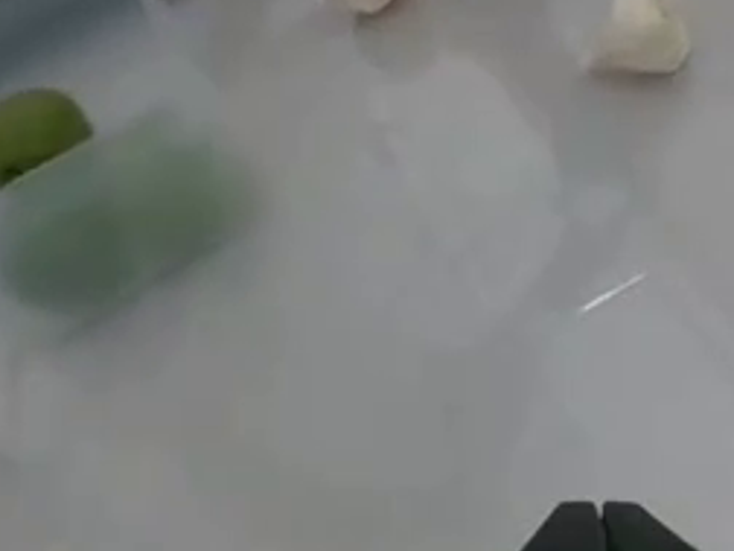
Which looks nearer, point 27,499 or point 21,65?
point 27,499

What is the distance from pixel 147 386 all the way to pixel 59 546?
0.214 ft

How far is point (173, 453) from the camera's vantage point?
0.337 meters

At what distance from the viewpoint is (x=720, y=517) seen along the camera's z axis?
0.753 ft

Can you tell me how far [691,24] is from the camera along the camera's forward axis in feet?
1.175

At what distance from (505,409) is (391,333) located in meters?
0.058

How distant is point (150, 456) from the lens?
13.44 inches

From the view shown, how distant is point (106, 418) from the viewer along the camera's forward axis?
0.366m

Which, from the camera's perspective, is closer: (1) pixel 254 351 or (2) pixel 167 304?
(1) pixel 254 351

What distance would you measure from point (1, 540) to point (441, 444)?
169 mm

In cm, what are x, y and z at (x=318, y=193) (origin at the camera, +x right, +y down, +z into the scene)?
(-1.8, -3.2, 39.5)

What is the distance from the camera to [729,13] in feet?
1.159

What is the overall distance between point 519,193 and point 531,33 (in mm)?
93

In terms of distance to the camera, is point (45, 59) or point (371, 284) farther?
point (45, 59)

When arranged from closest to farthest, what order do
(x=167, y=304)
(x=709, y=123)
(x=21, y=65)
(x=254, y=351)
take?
(x=709, y=123), (x=254, y=351), (x=167, y=304), (x=21, y=65)

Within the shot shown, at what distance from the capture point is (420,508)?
0.275 m

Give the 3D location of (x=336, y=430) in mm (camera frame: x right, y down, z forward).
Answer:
(-9, 51, 309)

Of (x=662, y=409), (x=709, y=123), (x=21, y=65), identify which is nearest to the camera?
(x=662, y=409)

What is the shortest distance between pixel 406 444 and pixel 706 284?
0.105m

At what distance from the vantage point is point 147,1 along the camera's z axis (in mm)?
420

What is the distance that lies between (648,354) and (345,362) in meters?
0.106

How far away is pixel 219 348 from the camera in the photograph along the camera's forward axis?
36.1cm

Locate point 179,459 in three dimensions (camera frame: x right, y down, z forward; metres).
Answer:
(-0.063, 0.064, 0.333)
